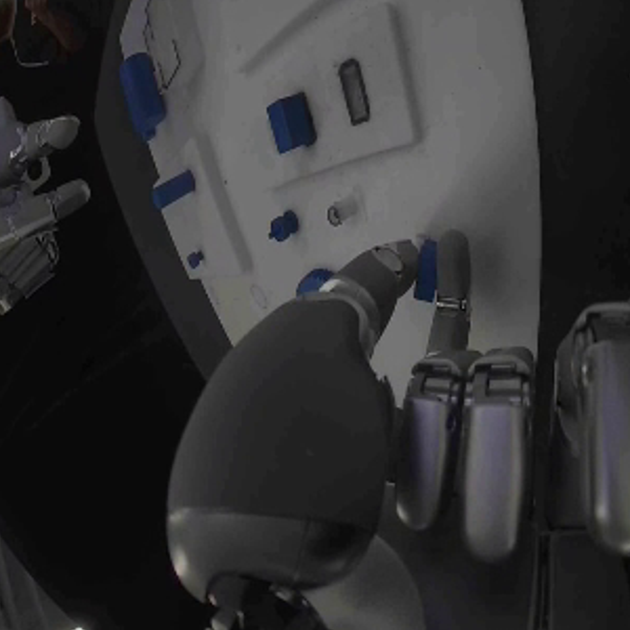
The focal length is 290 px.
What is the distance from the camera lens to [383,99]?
112 mm

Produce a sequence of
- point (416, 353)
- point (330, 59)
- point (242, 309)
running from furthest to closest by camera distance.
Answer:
point (242, 309) > point (416, 353) > point (330, 59)

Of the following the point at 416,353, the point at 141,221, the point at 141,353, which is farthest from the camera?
the point at 141,353

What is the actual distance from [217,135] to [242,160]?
0.035 m

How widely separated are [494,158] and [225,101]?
7.47 inches

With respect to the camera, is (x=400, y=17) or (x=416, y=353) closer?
(x=400, y=17)

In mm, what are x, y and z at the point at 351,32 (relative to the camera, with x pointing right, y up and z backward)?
(10, 103, -105)

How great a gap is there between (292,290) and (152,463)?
3.895 feet

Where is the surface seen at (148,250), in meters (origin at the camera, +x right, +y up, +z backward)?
(-0.349, 0.103, -0.547)

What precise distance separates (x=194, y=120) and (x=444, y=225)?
23.0 cm

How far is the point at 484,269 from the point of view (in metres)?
0.124

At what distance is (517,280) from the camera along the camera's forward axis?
113mm

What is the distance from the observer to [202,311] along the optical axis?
0.458m

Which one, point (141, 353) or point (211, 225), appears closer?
point (211, 225)

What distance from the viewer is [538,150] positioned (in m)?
0.085

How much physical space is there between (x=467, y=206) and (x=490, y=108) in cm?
3.9

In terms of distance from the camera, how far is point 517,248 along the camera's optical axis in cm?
10.7

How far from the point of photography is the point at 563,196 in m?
0.086

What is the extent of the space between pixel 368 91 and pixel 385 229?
6.2 centimetres

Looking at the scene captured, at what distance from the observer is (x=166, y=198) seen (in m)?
0.232

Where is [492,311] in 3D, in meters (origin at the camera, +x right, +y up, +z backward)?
(0.093, 0.002, -0.130)

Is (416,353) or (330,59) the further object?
(416,353)

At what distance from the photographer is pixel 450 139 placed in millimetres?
107
